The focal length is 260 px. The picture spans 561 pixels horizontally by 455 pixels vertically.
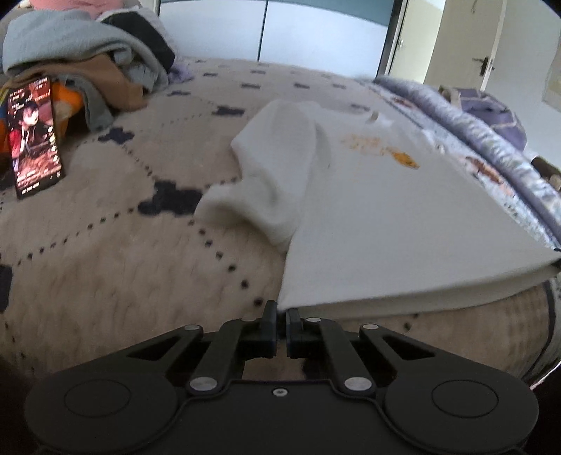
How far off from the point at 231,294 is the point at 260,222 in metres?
0.057

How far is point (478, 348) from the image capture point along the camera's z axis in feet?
0.524

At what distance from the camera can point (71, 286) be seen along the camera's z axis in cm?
14.3

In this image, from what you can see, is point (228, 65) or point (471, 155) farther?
point (228, 65)

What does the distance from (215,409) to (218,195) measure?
17.3 centimetres

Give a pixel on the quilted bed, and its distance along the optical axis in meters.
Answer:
(105, 245), 0.172 meters

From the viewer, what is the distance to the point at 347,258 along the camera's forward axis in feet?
0.633

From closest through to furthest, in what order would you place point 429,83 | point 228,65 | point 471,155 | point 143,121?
point 143,121, point 471,155, point 228,65, point 429,83

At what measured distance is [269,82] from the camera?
2.310 ft

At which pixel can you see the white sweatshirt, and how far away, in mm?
(379, 210), 250 mm

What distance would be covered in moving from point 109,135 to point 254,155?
0.251 m

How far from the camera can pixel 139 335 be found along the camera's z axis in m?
0.133

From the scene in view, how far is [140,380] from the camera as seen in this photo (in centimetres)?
5.6

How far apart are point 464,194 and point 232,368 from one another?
394 mm

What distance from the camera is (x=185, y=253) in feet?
0.593

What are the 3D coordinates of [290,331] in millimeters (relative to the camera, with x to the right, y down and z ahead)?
(3, 34, 101)

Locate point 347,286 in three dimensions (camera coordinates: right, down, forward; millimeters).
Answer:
(44, 27, 171)

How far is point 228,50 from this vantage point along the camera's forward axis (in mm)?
1465

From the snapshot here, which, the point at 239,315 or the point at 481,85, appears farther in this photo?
the point at 481,85
